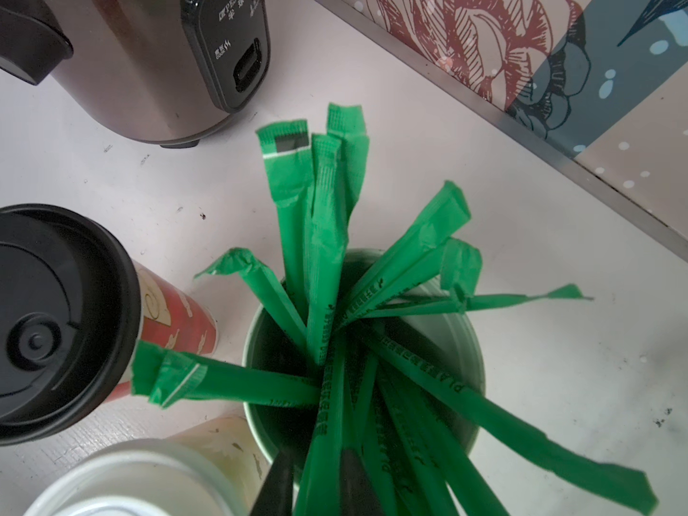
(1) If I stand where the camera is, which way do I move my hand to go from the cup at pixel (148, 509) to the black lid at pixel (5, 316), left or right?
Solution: left
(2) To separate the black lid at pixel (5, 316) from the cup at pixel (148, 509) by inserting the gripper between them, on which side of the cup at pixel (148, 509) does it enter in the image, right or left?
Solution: left
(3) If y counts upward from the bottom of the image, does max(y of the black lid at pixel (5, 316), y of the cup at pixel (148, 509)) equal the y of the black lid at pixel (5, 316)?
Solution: yes
